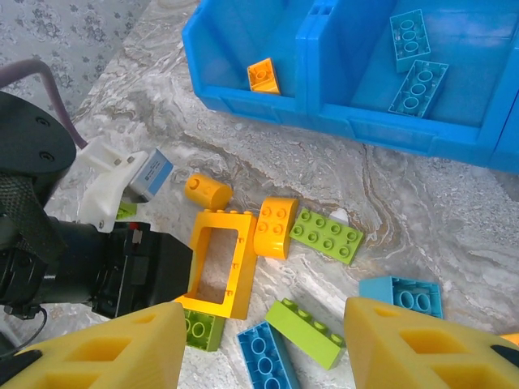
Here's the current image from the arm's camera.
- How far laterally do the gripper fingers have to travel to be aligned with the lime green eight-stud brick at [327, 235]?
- About 6.3 cm to the right.
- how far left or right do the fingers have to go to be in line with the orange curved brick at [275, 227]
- Maybe 1.5 cm to the right.
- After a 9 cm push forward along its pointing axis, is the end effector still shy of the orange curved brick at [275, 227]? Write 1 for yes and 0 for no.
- 1
